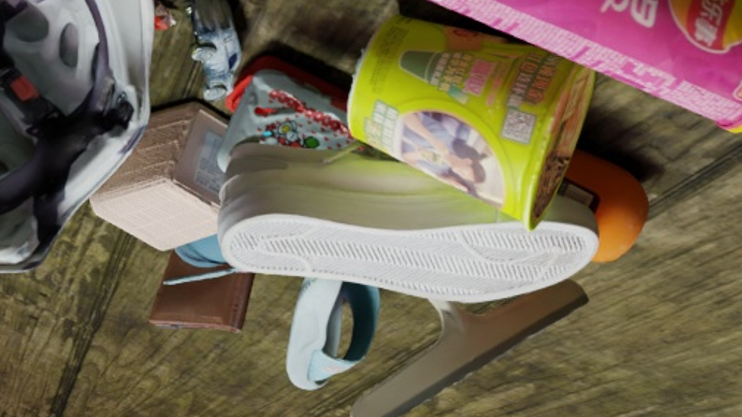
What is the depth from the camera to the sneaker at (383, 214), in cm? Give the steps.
Edges: (220, 195), (597, 252)
Actual size parallel to the image plane ≈ 24.5 cm
Apparent size = √((597 − 220)² + (252 − 195)²) = 381 px
Focal length ≈ 1350 px
Distance = focal length × actual size ÷ apparent size = 1350 × 24.5 ÷ 381 = 86.8 cm
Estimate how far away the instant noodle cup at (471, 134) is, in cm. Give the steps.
Edges: (358, 61), (574, 153)
Actual size parallel to the image plane ≈ 13.9 cm
Apparent size = √((574 − 358)² + (153 − 61)²) = 235 px
Distance = focal length × actual size ÷ apparent size = 1350 × 13.9 ÷ 235 = 79.9 cm
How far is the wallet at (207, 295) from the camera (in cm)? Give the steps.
Edges: (158, 287), (246, 312)
Actual size parallel to the image plane ≈ 8.8 cm
Apparent size = √((246 − 158)² + (312 − 287)²) = 91 px
Distance = focal length × actual size ÷ apparent size = 1350 × 8.8 ÷ 91 = 130.5 cm
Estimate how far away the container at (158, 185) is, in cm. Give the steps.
Edges: (222, 117), (135, 238)
Actual size parallel to the image plane ≈ 12.0 cm
Apparent size = √((222 − 135)² + (238 − 117)²) = 149 px
Distance = focal length × actual size ÷ apparent size = 1350 × 12.0 ÷ 149 = 108.7 cm
